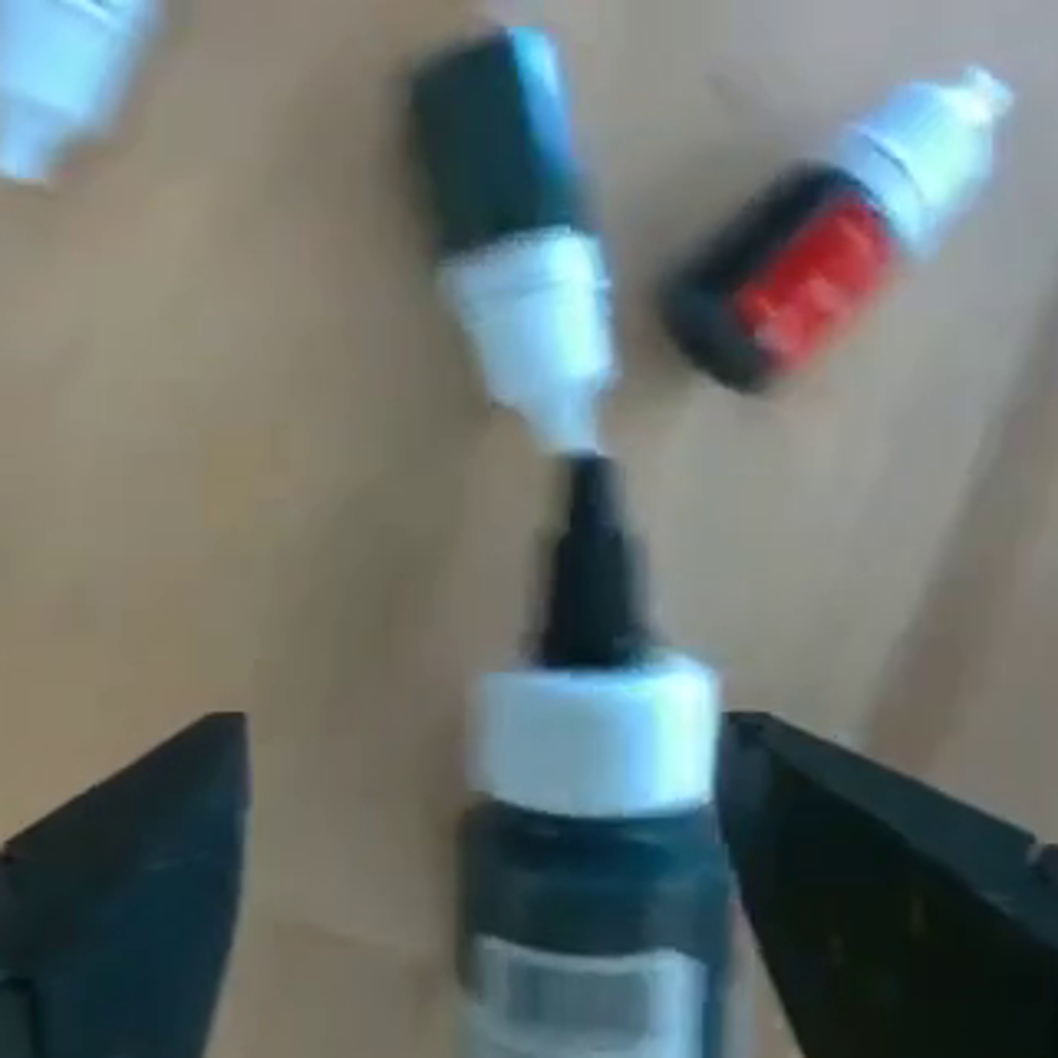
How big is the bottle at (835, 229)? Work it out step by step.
Physical size ≈ 5.1 cm
Edge pixels: (693, 359), (996, 84)
Size in the image = √((996 − 693)² + (359 − 84)²) = 409 px
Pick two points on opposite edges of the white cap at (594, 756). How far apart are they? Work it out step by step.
Physical size ≈ 1.6 cm
Edge pixels: (594, 670), (594, 815)
Size in the image = 815 − 670 = 145 px
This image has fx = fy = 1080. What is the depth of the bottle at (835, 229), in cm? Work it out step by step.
Depth = focal length × physical size ÷ size in the image = 1080 × 5.1 ÷ 409 = 13.5 cm
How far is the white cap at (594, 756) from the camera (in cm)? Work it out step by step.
Depth = focal length × physical size ÷ size in the image = 1080 × 1.6 ÷ 145 = 11.9 cm
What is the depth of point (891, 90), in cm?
14.3
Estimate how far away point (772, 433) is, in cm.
14.6
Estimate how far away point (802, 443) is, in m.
0.147
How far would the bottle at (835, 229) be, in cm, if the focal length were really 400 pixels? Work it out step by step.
Depth = focal length × physical size ÷ size in the image = 400 × 5.1 ÷ 409 = 5.0 cm
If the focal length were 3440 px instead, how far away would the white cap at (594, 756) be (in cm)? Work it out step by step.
Depth = focal length × physical size ÷ size in the image = 3440 × 1.6 ÷ 145 = 38.0 cm
